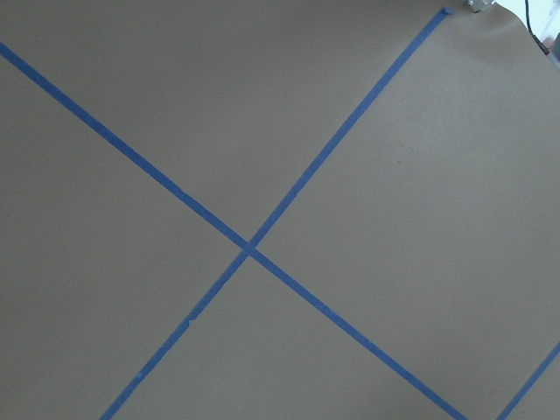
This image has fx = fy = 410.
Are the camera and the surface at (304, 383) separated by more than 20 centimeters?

yep

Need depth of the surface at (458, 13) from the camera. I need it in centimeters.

46 centimeters

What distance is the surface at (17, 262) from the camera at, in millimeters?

420 millimeters

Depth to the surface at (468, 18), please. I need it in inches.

18 inches

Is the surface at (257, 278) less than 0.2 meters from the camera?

nope

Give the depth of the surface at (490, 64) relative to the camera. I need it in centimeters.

47 centimeters

